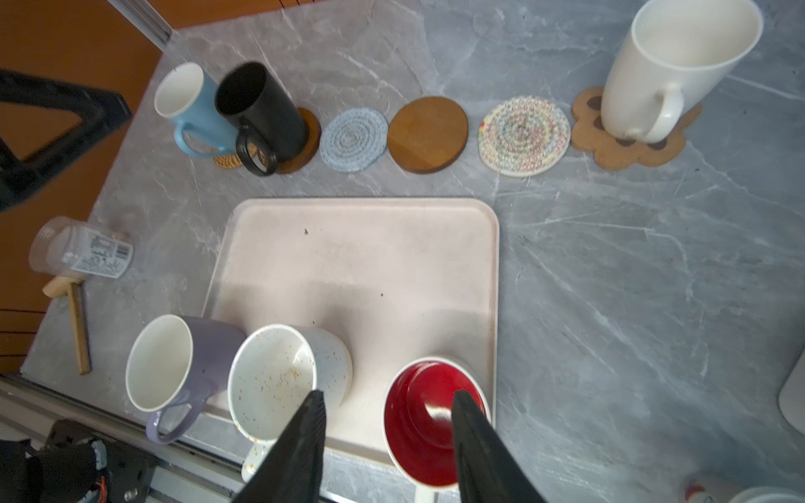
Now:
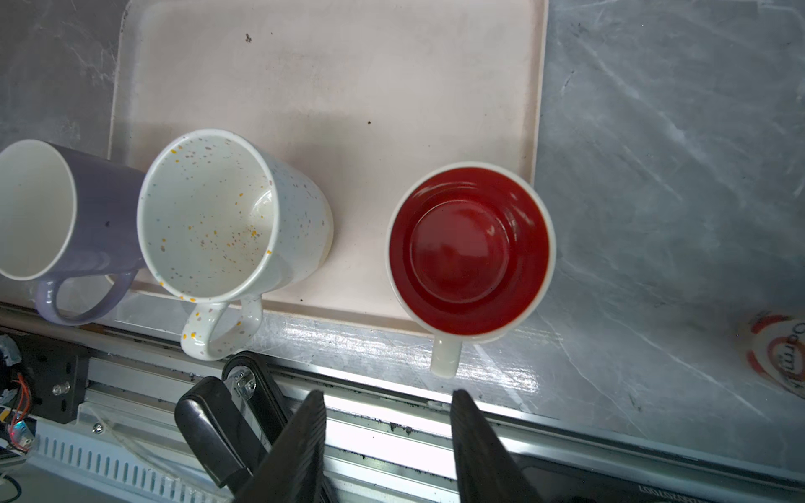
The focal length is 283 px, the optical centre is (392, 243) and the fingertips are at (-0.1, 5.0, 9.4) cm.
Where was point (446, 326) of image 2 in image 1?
[423, 476]
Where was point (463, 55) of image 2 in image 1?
[446, 253]
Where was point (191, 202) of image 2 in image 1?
[260, 360]
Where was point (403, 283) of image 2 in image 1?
[394, 436]
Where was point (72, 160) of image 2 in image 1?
[192, 328]
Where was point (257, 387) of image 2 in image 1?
out of view
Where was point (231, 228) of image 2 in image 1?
[280, 371]
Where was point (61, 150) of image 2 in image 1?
[187, 321]
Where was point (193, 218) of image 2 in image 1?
[259, 371]
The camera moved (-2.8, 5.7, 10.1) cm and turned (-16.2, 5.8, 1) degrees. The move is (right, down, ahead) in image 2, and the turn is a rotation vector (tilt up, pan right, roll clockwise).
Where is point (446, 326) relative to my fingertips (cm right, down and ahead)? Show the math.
Match in image 1: (423, 476)
Lens distortion: small
Corrected for the turn = (423, 476) rotated by (16.2, -5.8, -1) degrees = (394, 364)
Disparity in x = 394 - 446 = -52 px
Pixels from centre = 394 - 392 = 2 px
Depth = (focal length * move right - pixels from centre * move ahead) / disparity = (283 * (-2.8) - 2 * 10.1) / (-52) = (-792.4 - 20.2) / (-52) = -812.6 / (-52) = 15.6 cm
Right of the camera ≈ 3.0 cm
Down from the camera ≈ 4.3 cm
Offset = (right, down, depth) - fingertips = (3.0, 4.3, 15.6) - (-0.1, 5.0, 9.4) = (3.1, -0.7, 6.2) cm
Between the fingers? no
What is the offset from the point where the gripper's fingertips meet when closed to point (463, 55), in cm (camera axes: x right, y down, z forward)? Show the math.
Match in image 1: (446, 253)
Lens distortion: small, but non-square pixels can throw off triangulation
Depth ≈ 22.4 cm
Right of the camera ≈ 5.6 cm
Down from the camera ≈ -14.0 cm
Offset = (right, down, depth) - fingertips = (5.6, -14.0, 22.4) - (-0.1, 5.0, 9.4) = (5.7, -19.0, 13.0) cm
Between the fingers? no
